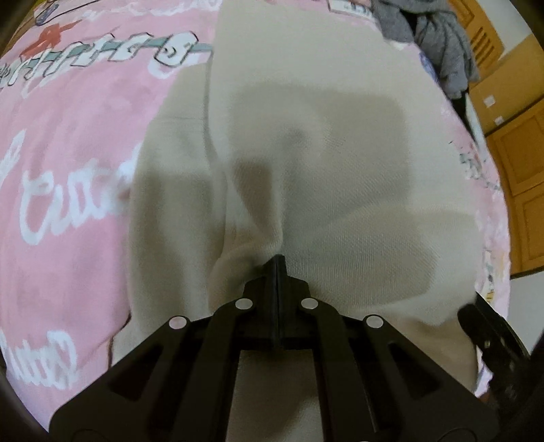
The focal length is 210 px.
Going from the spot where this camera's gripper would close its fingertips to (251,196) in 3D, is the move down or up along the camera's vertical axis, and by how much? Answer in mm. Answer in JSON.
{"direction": "up", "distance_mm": 43}

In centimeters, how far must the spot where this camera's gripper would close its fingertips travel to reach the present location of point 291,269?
2.4

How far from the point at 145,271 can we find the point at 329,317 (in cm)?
9.7

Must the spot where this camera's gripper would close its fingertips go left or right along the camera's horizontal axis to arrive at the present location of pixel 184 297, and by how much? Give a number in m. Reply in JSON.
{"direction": "left", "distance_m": 0.049}

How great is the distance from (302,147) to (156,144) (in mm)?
93

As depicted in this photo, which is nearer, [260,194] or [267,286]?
[267,286]

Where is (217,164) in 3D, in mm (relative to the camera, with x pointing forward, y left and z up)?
(120, 33, 29)

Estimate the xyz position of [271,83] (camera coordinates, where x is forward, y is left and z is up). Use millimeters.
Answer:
(130, 0, 94)

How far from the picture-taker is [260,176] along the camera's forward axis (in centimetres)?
11.7

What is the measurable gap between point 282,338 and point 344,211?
7.6 cm

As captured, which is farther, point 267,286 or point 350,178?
point 350,178

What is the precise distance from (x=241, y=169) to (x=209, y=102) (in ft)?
0.197

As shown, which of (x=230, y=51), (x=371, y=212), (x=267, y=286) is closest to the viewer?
(x=267, y=286)

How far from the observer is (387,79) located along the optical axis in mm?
130

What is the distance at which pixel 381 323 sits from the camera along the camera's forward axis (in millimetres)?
62

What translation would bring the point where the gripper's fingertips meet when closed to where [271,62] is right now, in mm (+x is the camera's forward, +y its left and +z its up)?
(4, 0, 155)

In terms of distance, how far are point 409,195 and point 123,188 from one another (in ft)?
0.591

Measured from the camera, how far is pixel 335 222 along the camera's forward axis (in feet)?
0.368

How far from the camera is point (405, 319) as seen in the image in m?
0.100

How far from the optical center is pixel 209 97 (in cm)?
12.8

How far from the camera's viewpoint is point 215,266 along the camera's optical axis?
0.107 meters

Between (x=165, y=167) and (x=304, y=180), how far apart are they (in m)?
0.084

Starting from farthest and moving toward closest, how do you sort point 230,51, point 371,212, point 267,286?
point 230,51 → point 371,212 → point 267,286

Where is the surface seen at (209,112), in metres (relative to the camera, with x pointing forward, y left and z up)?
(0.126, 0.043, 0.068)

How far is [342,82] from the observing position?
0.425 ft

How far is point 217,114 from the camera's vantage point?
0.125 metres
